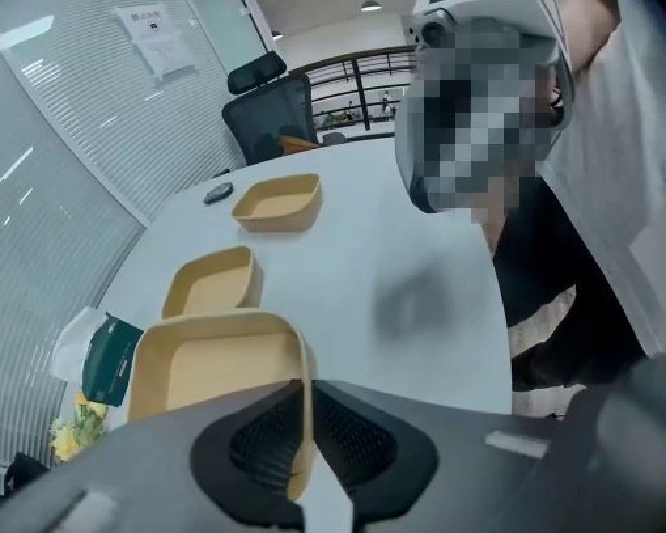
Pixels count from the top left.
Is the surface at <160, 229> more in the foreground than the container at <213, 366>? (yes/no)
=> no
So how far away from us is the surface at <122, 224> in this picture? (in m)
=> 0.479 m
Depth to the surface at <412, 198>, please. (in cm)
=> 11.4 cm
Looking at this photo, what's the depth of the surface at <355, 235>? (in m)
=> 0.295 m
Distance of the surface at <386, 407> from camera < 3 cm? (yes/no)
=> no
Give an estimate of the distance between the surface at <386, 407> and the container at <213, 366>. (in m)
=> 0.132 m
